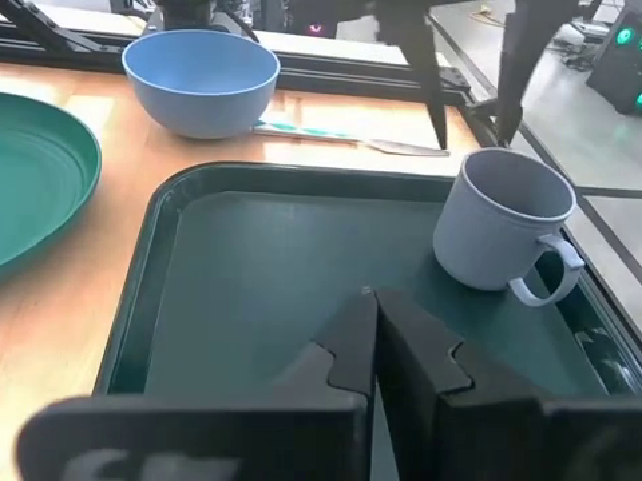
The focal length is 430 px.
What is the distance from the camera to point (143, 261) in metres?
0.31

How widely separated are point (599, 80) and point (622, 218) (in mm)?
1566

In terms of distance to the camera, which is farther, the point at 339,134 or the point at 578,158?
the point at 578,158

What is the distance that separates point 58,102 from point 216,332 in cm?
34.1

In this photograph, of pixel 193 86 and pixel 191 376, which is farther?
pixel 193 86

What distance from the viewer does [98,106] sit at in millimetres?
472

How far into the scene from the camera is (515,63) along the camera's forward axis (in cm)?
23.9

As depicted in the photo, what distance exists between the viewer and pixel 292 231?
1.225 feet

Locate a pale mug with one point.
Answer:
(498, 219)

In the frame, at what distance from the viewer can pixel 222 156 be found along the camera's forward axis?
438 mm

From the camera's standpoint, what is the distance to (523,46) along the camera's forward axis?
0.757 ft

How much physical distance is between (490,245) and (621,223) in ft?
7.07

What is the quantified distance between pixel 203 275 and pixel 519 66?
250 mm

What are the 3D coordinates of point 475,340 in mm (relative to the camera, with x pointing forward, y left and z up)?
(319, -115, -74)

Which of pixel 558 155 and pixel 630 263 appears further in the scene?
pixel 558 155

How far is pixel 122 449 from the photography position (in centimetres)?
3.6

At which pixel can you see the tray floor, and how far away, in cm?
(257, 253), 35.1 cm

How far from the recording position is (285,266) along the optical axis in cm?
34.5

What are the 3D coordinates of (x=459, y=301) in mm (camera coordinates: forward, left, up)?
(344, -111, -49)
